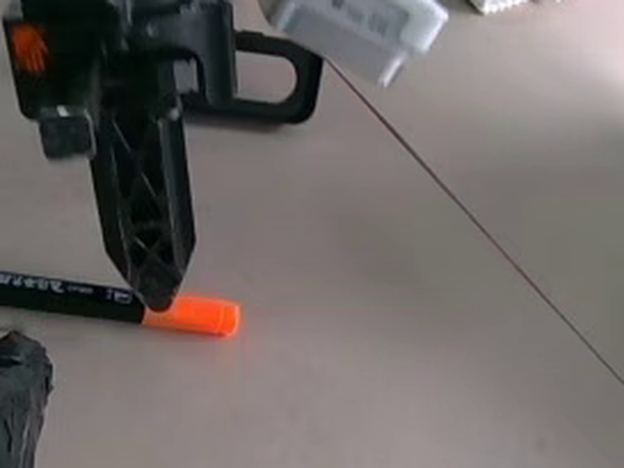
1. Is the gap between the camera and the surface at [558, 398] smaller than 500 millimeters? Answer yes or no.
Yes
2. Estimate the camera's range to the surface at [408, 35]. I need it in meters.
~0.22 meters
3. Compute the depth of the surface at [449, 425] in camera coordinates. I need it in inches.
~11 inches
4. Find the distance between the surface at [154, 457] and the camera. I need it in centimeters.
~24 centimeters
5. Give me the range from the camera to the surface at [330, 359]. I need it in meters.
~0.29 meters
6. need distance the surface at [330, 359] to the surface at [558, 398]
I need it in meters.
~0.09 meters
